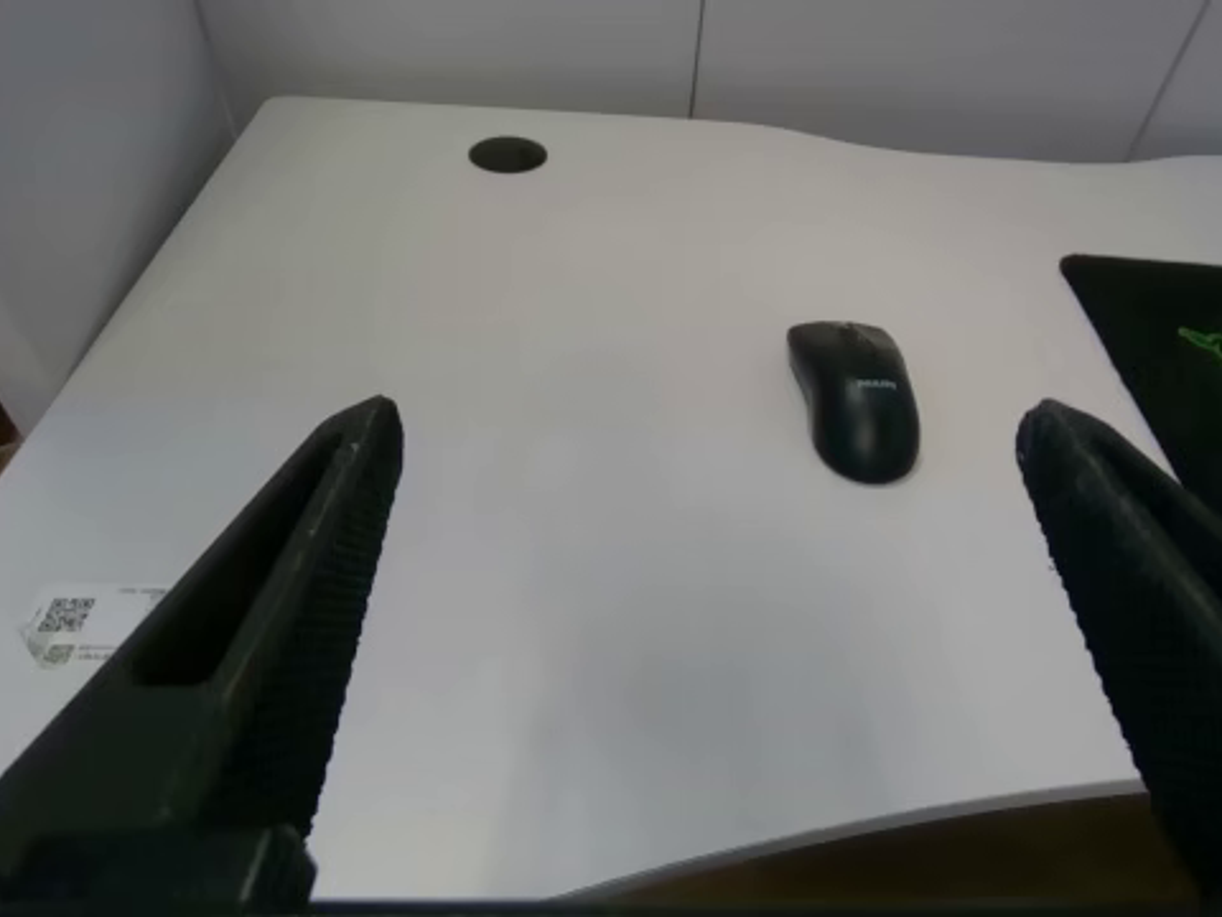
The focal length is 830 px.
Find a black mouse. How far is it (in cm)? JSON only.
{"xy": [851, 373], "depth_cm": 41.2}
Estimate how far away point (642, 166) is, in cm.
60.5
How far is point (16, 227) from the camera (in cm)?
41.1
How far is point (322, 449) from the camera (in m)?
0.103
